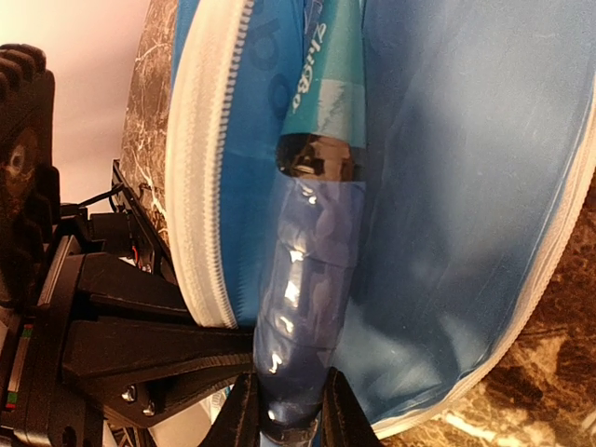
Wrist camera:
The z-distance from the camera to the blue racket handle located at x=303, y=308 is 7.7 cm.
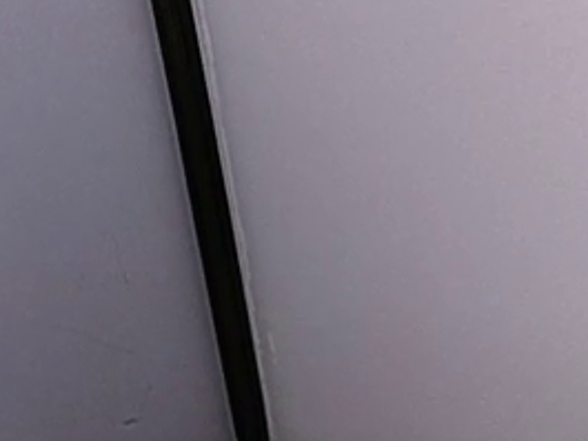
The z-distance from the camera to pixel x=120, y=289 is 76.8 cm.
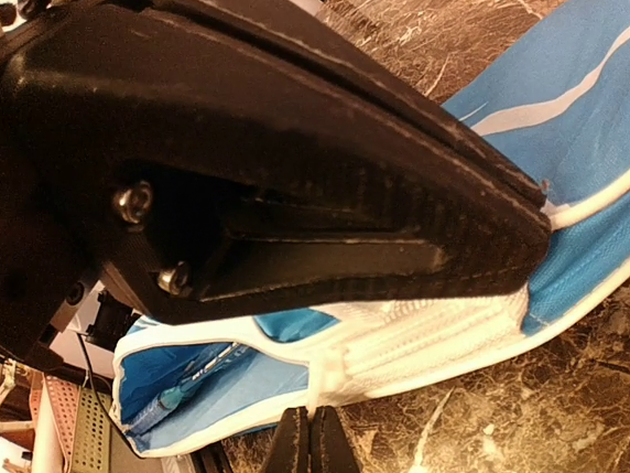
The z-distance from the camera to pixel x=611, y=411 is 10.9 cm.
